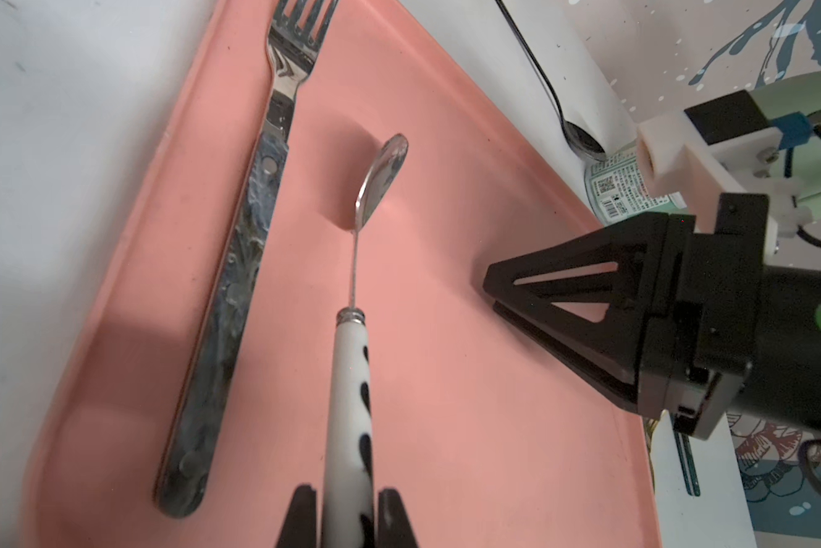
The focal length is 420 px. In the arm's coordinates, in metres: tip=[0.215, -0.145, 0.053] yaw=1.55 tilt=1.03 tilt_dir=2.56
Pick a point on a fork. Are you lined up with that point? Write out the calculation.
Fork: at (240, 267)
Going straight down, the gripper lands at: (255, 487)
Error right in the picture ≈ -0.016 m
Error up in the picture ≈ 0.061 m
Picture right, in the arm's axes = (cos(yaw), sin(yaw)) = (cos(1.55), sin(1.55)) = (0.021, 1.000)
Picture up, in the arm's axes = (-sin(yaw), cos(yaw)) = (-1.000, 0.021)
Move = error right × picture right + error up × picture up = -0.016 × (0.021, 1.000) + 0.061 × (-1.000, 0.021) = (-0.061, -0.015) m
Goal = tip + move = (0.215, -0.145) + (-0.061, -0.015) = (0.154, -0.160) m
Distance to move = √((-0.061)² + (-0.015)²) = 0.063 m
Lined up (within 0.02 m)? 0.063 ≥ 0.02, so no
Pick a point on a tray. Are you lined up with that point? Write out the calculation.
Tray: at (472, 422)
Going straight down, the gripper lands at: (255, 487)
Error right in the picture ≈ 0.115 m
Error up in the picture ≈ 0.018 m
Picture right, in the arm's axes = (cos(yaw), sin(yaw)) = (cos(1.55), sin(1.55)) = (0.021, 1.000)
Picture up, in the arm's axes = (-sin(yaw), cos(yaw)) = (-1.000, 0.021)
Move = error right × picture right + error up × picture up = 0.115 × (0.021, 1.000) + 0.018 × (-1.000, 0.021) = (-0.016, 0.115) m
Goal = tip + move = (0.215, -0.145) + (-0.016, 0.115) = (0.199, -0.030) m
Distance to move = √((-0.016)² + 0.115²) = 0.116 m
Lined up (within 0.02 m)? 0.116 ≥ 0.02, so no
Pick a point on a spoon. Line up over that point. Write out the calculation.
Spoon: at (382, 177)
Going straight down, the gripper lands at: (255, 487)
Error right in the picture ≈ 0.041 m
Error up in the picture ≈ 0.110 m
Picture right, in the arm's axes = (cos(yaw), sin(yaw)) = (cos(1.55), sin(1.55)) = (0.021, 1.000)
Picture up, in the arm's axes = (-sin(yaw), cos(yaw)) = (-1.000, 0.021)
Move = error right × picture right + error up × picture up = 0.041 × (0.021, 1.000) + 0.110 × (-1.000, 0.021) = (-0.109, 0.043) m
Goal = tip + move = (0.215, -0.145) + (-0.109, 0.043) = (0.106, -0.102) m
Distance to move = √((-0.109)² + 0.043²) = 0.117 m
Lined up before the move (within 0.02 m)? 0.117 ≥ 0.02, so no
